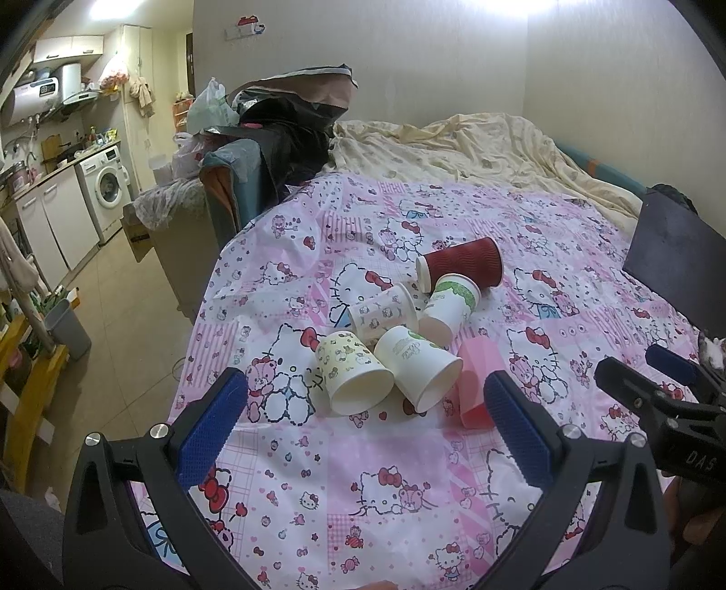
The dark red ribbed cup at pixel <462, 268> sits 41cm from the camera.
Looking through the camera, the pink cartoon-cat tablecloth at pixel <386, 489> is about 22cm away.
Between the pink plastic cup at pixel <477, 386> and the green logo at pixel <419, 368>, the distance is 7cm.
